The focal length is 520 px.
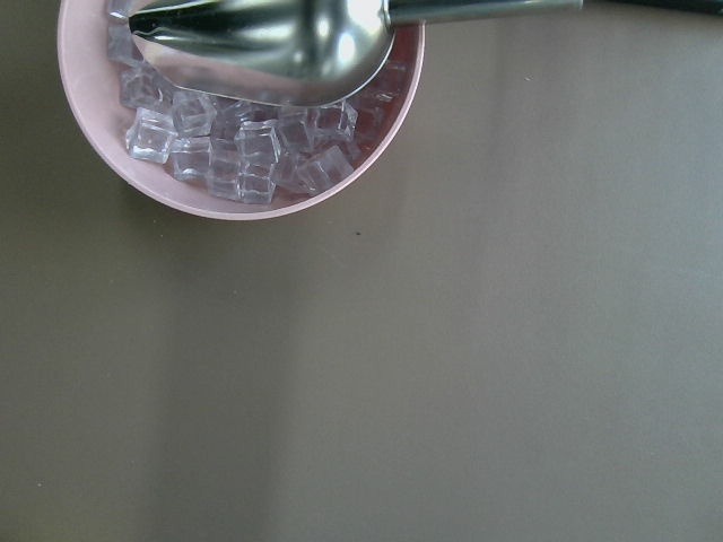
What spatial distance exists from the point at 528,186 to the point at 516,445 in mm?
189

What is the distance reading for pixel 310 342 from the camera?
38.2cm

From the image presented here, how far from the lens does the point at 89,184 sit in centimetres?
38.2

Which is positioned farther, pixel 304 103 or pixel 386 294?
pixel 386 294

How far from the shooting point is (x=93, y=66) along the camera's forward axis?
307 millimetres

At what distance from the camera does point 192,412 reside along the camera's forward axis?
38.2 cm

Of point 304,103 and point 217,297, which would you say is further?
point 217,297

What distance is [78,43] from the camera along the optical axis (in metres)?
0.298

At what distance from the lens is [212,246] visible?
0.382 m

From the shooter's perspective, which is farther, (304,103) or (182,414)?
(182,414)

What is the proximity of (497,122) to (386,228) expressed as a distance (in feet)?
0.367

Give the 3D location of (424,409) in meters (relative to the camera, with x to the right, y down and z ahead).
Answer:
(0.045, 0.102, 0.381)

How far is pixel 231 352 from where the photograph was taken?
38.2cm

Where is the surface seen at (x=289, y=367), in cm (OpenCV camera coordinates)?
(-5.3, 7.2, 38.2)

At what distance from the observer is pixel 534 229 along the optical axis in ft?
1.250

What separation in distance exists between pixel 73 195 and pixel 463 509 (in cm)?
36.6

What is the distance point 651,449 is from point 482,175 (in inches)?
9.25

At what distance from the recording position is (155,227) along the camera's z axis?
382mm

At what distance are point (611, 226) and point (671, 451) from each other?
0.170 m

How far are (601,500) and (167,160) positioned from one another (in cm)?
38.4

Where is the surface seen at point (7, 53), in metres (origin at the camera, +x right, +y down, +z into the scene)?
(-0.262, -0.159, 0.383)
